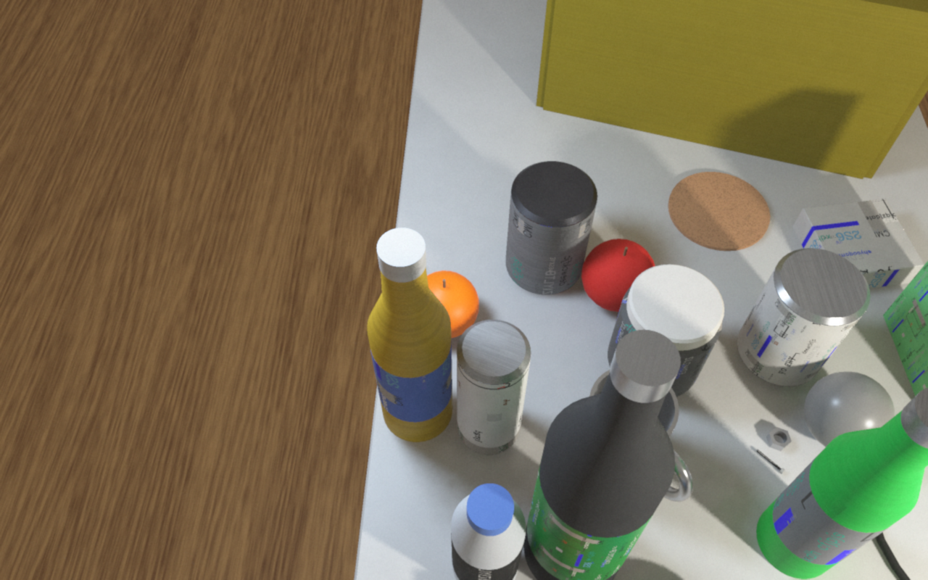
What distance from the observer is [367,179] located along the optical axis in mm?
1853

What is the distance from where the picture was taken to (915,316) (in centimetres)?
68.8

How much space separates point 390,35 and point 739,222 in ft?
5.09

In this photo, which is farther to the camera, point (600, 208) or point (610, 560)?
point (600, 208)

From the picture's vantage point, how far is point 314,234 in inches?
69.37

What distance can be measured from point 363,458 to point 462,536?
0.98 meters

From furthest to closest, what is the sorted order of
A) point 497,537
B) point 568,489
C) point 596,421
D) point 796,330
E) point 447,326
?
point 796,330 > point 447,326 > point 497,537 > point 568,489 > point 596,421

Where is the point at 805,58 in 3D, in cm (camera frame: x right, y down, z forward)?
(31.8, -21.5, 74.1)

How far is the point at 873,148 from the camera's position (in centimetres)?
79.9

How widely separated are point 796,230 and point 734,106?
0.14 metres

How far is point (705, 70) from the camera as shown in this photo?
78.5 cm

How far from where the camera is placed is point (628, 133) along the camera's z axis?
870 mm

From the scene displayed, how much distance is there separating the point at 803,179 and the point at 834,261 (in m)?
0.22

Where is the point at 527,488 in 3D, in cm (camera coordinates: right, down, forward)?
(5.1, 16.1, 64.5)

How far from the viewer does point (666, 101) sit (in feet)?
2.72

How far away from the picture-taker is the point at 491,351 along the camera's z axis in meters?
0.56

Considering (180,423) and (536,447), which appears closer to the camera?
(536,447)
